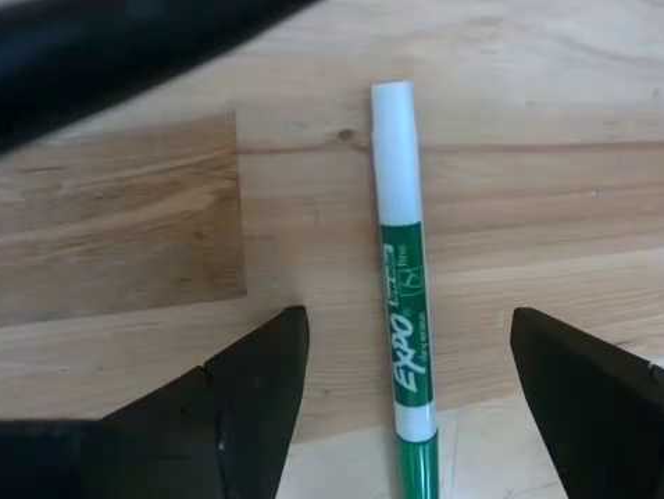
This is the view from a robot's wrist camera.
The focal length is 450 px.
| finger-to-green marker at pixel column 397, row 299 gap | 1.7 cm |
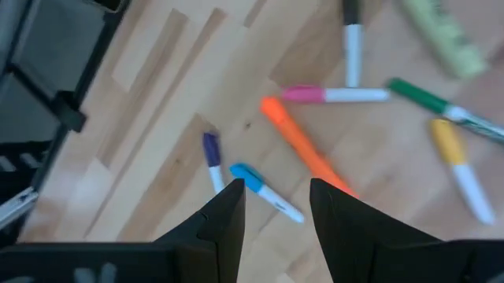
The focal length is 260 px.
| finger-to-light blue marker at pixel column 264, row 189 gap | 14.4 cm |
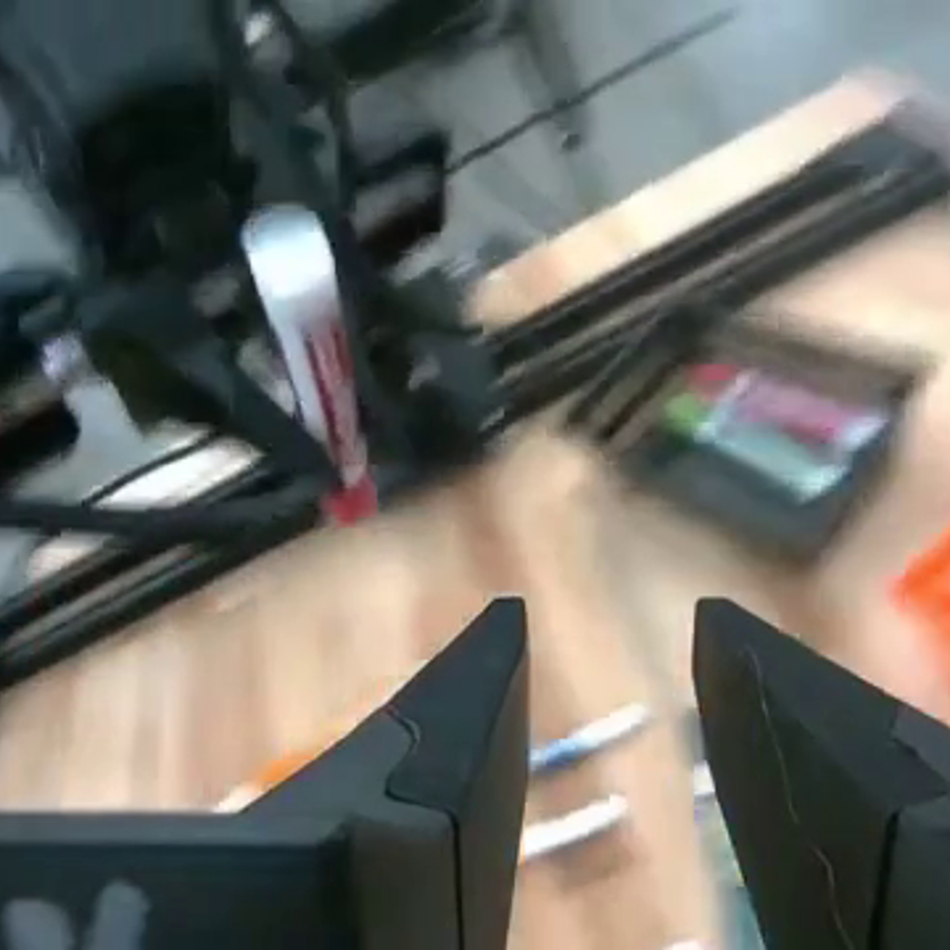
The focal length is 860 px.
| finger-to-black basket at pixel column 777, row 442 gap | 34.9 cm |
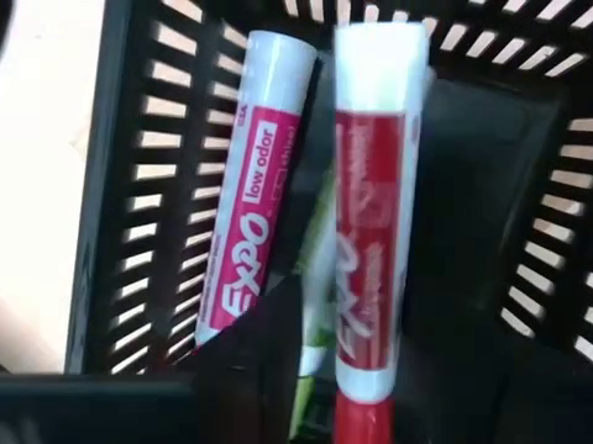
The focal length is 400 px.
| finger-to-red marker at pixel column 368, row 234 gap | 3.0 cm |
